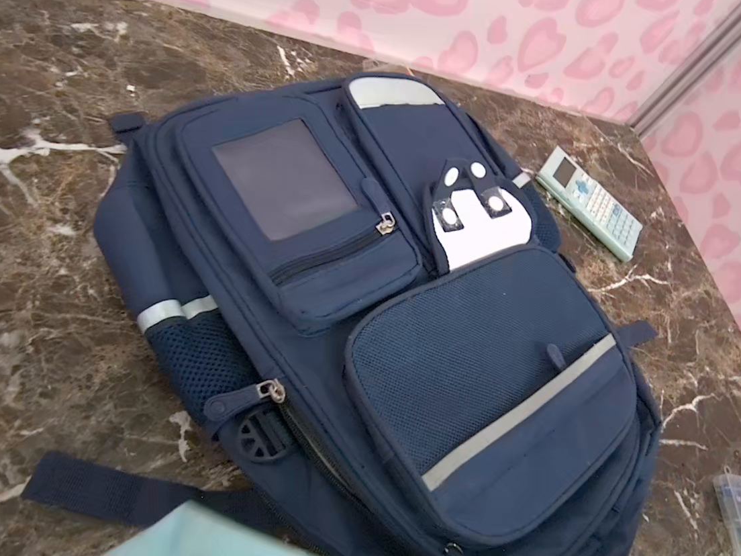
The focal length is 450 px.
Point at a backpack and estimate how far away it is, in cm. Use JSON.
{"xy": [375, 328], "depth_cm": 28.0}
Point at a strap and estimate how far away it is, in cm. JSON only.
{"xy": [75, 485], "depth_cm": 25.3}
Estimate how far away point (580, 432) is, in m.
0.316
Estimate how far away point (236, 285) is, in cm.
27.2
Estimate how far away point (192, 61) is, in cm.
41.9
